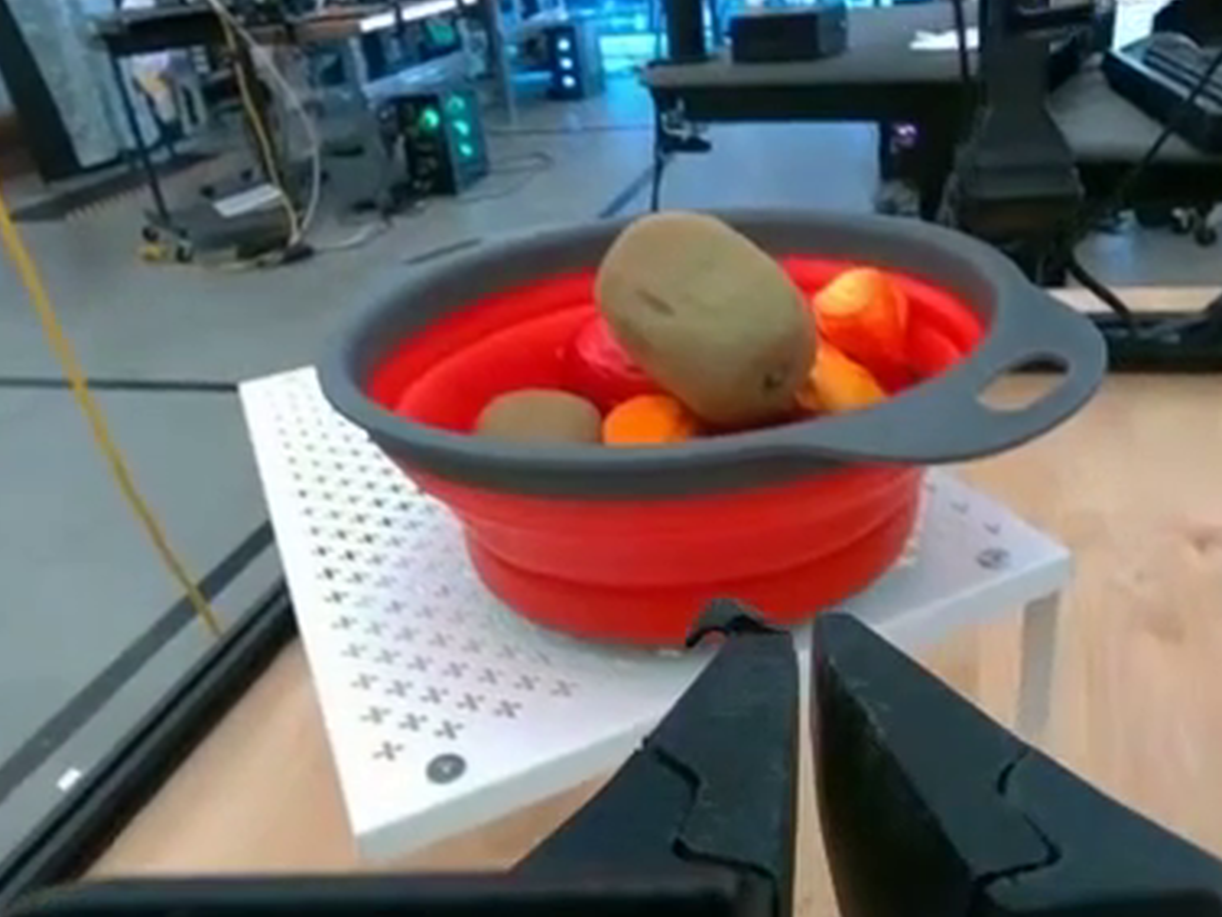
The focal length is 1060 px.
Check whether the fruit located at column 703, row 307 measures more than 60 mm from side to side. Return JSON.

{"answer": false}

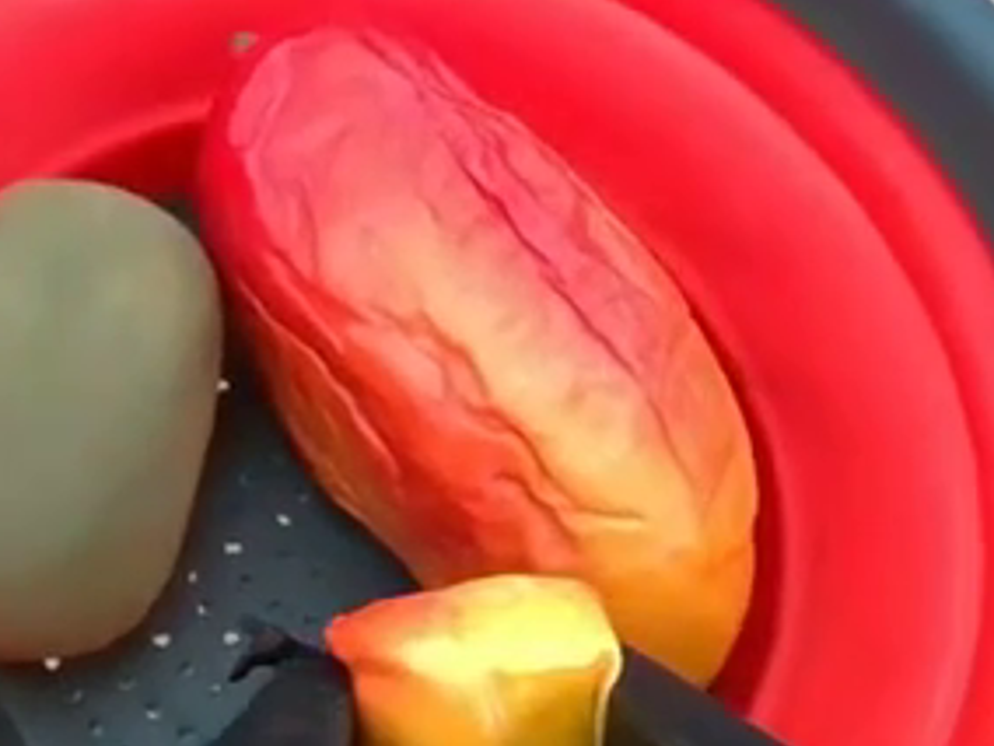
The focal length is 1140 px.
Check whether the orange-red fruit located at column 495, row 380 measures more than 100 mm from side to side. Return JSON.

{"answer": false}

